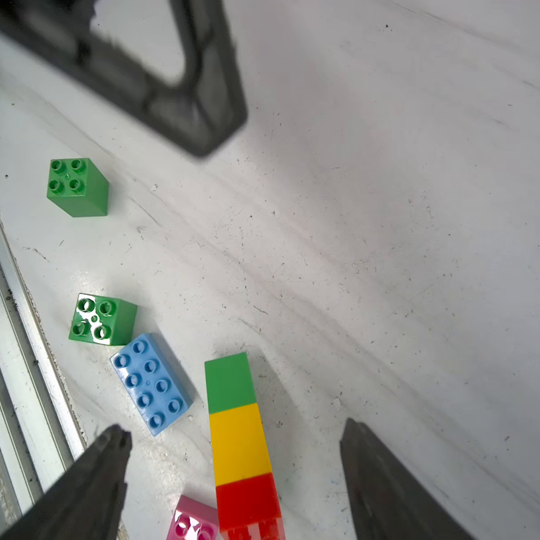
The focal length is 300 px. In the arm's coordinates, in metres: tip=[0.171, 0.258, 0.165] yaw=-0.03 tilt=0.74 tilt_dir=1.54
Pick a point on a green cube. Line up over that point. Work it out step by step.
Green cube: pixel (77, 186)
Spot straight below the gripper: (236, 401)
Offset right in the image ≈ -0.124 m
Offset up in the image ≈ 0.144 m
Image right, in the arm's axes = (cos(yaw), sin(yaw)) = (cos(-0.03), sin(-0.03)) = (1.000, -0.030)
Image up, in the arm's axes = (-sin(yaw), cos(yaw)) = (0.030, 1.000)
Move = offset right × image right + offset up × image up = -0.124 × (1.000, -0.030) + 0.144 × (0.030, 1.000) = (-0.120, 0.148) m
New position = tip + move = (0.171, 0.258) + (-0.120, 0.148) = (0.051, 0.406) m
Length of the move = √((-0.120)² + 0.148²) = 0.191 m
Lined up already (within 0.02 m)? 0.191 ≥ 0.02, so no
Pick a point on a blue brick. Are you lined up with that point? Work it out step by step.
Blue brick: pixel (161, 400)
Spot straight below the gripper: (236, 401)
Offset right in the image ≈ -0.054 m
Offset up in the image ≈ -0.003 m
Image right, in the arm's axes = (cos(yaw), sin(yaw)) = (cos(-0.03), sin(-0.03)) = (1.000, -0.030)
Image up, in the arm's axes = (-sin(yaw), cos(yaw)) = (0.030, 1.000)
Move = offset right × image right + offset up × image up = -0.054 × (1.000, -0.030) + (-0.003) × (0.030, 1.000) = (-0.054, -0.001) m
New position = tip + move = (0.171, 0.258) + (-0.054, -0.001) = (0.117, 0.257) m
Length of the move = √((-0.054)² + (-0.001)²) = 0.054 m
Lined up (within 0.02 m)? 0.054 ≥ 0.02, so no
